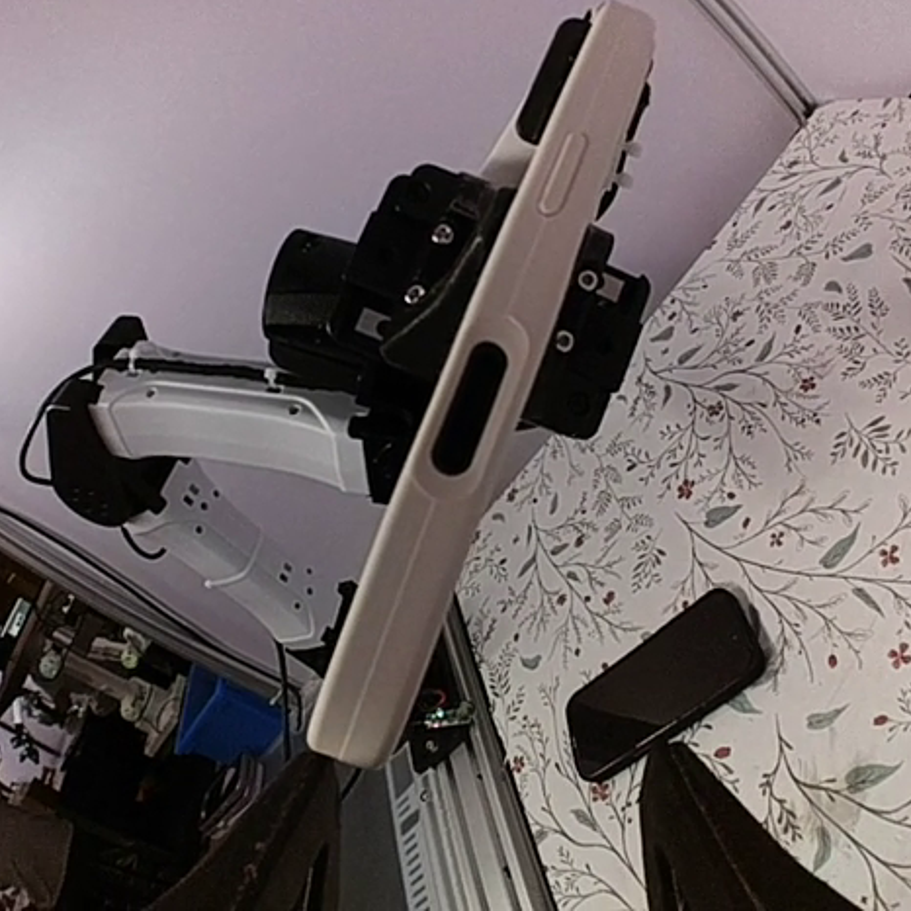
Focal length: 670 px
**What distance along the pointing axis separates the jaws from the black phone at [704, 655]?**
About 23.1 cm

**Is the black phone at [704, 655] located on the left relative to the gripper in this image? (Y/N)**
N

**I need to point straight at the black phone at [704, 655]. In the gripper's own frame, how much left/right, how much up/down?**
Right 14.0 cm and down 20.0 cm

